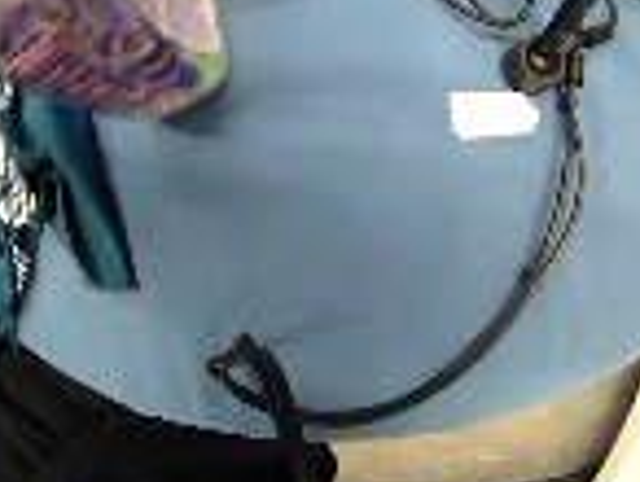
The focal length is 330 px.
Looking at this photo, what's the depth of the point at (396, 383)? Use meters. Looks like 0.188 m.
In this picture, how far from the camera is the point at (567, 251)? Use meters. Close to 0.166 m.
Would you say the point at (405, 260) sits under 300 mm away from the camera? yes
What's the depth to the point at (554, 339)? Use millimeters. Around 179 mm.
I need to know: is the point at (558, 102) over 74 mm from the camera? yes
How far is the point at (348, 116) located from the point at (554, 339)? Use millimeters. Best guess: 187 mm.
